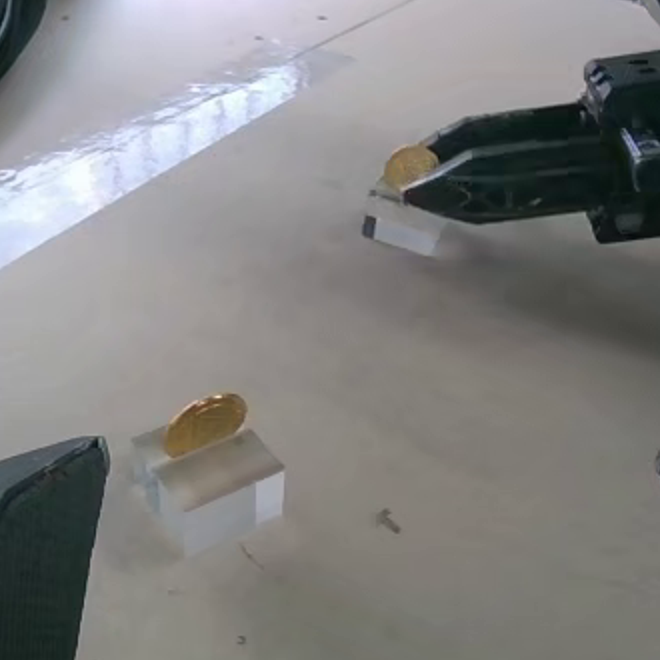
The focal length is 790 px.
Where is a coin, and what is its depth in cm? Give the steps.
Pixel: (207, 421)
Endpoints: (164, 438), (247, 404)
Apparent size = sqrt((247 - 164)**2 + (438 - 404)**2) = 90 px
Actual size ~ 2.2 cm
Distance from the camera = focal length * actual size / apparent size = 790 * 2.2 / 90 = 19.3 cm
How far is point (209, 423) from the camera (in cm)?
19.2
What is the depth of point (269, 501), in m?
0.197
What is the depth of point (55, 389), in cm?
23.5
